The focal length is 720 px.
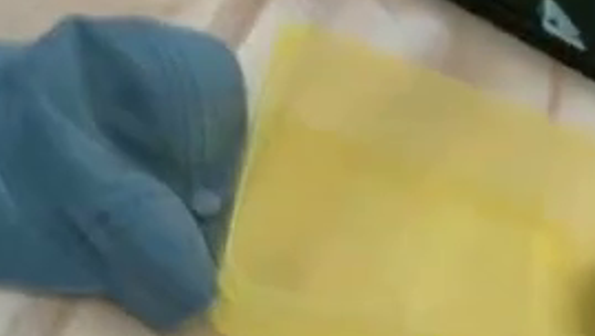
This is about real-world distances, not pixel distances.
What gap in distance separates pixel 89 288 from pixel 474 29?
0.37 meters

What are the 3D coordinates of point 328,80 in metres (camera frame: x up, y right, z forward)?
(0.052, 0.020, 0.443)

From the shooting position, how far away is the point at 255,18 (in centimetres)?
49.7

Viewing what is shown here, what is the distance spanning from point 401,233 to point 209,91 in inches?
5.41

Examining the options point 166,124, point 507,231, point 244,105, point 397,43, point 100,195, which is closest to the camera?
point 100,195

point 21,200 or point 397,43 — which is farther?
point 397,43

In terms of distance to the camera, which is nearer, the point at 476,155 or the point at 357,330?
the point at 357,330

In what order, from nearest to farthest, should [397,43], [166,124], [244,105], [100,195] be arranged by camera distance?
[100,195] → [166,124] → [244,105] → [397,43]

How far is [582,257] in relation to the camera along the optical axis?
1.484 feet

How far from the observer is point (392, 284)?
39.9 cm

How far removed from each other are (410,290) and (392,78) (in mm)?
129

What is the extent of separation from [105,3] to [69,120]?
157 mm

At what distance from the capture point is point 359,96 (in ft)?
1.47

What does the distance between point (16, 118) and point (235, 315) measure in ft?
0.41

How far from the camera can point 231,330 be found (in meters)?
0.34

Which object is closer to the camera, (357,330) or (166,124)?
(357,330)

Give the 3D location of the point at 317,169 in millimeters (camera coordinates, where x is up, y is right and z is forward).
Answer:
(-1, 13, 434)

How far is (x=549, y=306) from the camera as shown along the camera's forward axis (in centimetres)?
42.6

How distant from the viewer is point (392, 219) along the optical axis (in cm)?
42.8

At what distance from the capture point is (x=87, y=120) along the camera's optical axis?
34.4cm

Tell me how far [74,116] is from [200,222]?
0.233 ft

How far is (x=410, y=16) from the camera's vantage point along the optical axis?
0.56 meters

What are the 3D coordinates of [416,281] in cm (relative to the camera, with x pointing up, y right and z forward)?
(-6.6, 6.9, 40.6)
